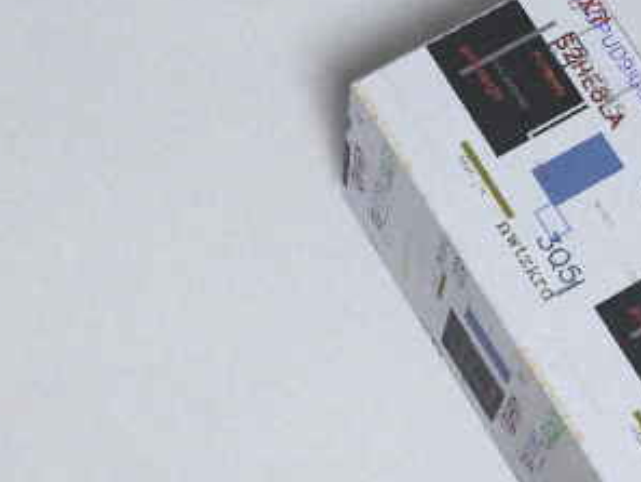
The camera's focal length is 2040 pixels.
the box located at (590, 277) depth value: 0.430 m
estimated depth of the surface at (3, 163): 0.515 m
the box located at (590, 277) → the surface at (523, 7) length: 0.063 m
range the surface at (3, 163) to the surface at (596, 189): 0.160 m
depth at the surface at (536, 459): 0.462 m
the surface at (421, 221) depth estimate: 0.447 m
the surface at (596, 189) depth value: 0.436 m
depth of the surface at (523, 7): 0.448 m
